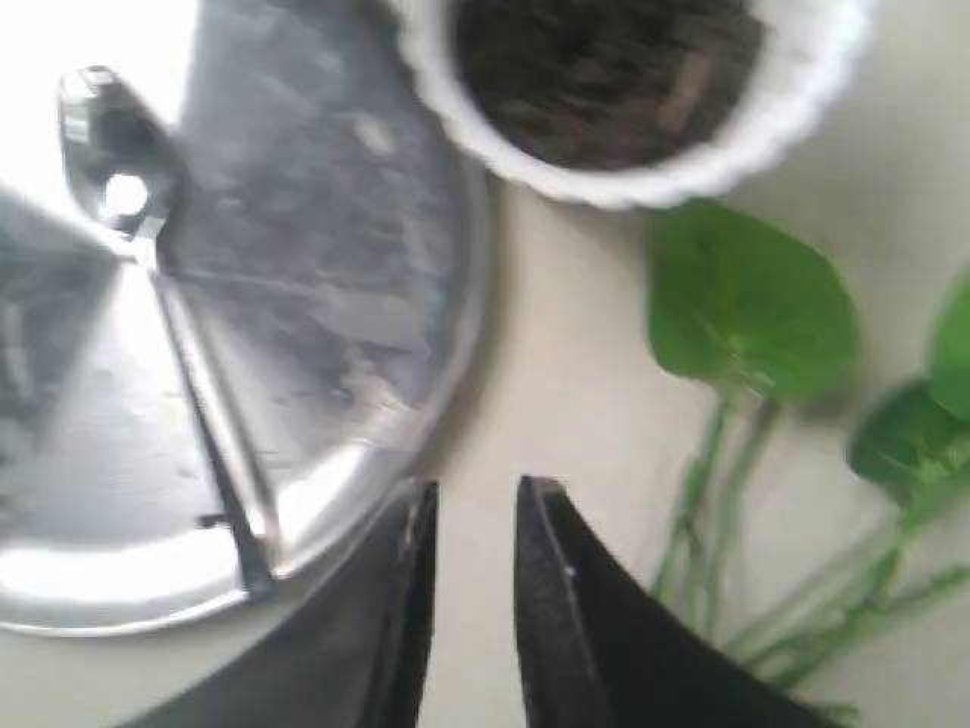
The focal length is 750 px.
**Question:** Suppose the planner flips the frame vertically. Which side, left or right, holds the pot at <804, 91>?
**Answer:** right

**Question:** Which way, left or right, should the spoon at <159, 290> be pushed, as seen from the camera, to bring it to the middle of the picture?
**Answer:** right

**Question:** Sideways bump of the spoon at <159, 290> with the gripper: trailing edge is right or left, camera view?
**Answer:** right

